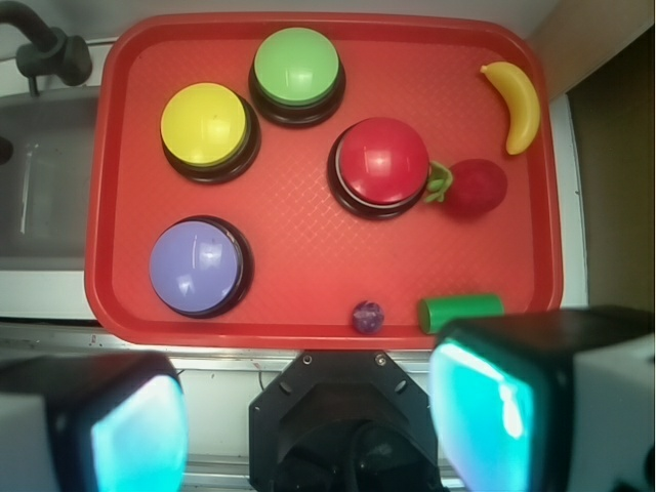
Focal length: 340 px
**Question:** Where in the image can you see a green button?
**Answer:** 297,67

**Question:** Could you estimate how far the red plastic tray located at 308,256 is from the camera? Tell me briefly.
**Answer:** About 11.5 inches from the camera.

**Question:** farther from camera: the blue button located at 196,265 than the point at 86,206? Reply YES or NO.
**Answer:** NO

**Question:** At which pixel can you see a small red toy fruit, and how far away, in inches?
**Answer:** 473,188, 10.2 inches

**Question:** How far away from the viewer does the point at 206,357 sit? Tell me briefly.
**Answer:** About 11.3 inches from the camera.

